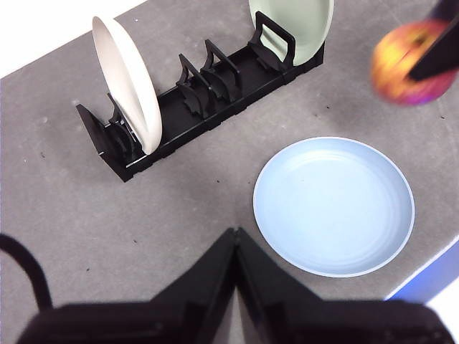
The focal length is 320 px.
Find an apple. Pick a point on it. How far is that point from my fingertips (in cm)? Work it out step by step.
Where the fingertips would meet: at (237, 250), depth ≈ 12.3 cm
Apple: at (402, 46), depth ≈ 23.6 cm
Forward = object depth − fingertip depth = 23.6 − 12.3 = 11.3 cm
Right of the fingertips ≈ 12.0 cm
Down from the fingertips ≈ -12.1 cm
Straight-line distance = √(forward² + right² + down²) = √(11.3² + 12.0² + (-12.1)²) = 20.4 cm
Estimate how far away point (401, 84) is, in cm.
23.8
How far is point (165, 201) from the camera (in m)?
0.489
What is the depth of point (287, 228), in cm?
43.0
